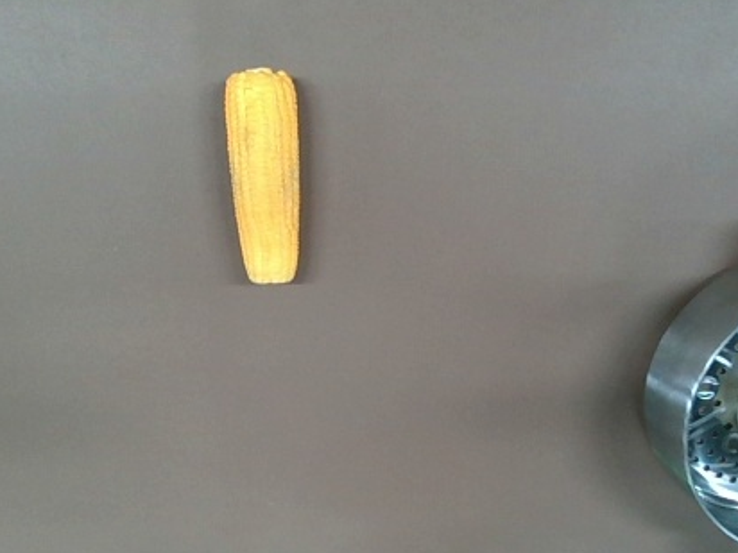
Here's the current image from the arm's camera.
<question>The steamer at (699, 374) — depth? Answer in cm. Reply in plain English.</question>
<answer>The camera sees the steamer at (699, 374) at a depth of 50.3 centimetres.</answer>
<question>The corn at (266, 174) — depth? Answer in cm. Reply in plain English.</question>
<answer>The camera sees the corn at (266, 174) at a depth of 49.3 centimetres.</answer>
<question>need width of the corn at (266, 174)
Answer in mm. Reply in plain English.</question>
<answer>The real-world width of the corn at (266, 174) is close to 50 millimetres.</answer>
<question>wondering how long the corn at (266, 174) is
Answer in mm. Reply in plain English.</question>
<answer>The longest measurement of the corn at (266, 174) is around 153 millimetres.</answer>
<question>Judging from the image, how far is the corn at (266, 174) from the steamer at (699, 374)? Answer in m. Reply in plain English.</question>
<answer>Measured point to point, the corn at (266, 174) and the steamer at (699, 374) are 0.346 metres apart.</answer>
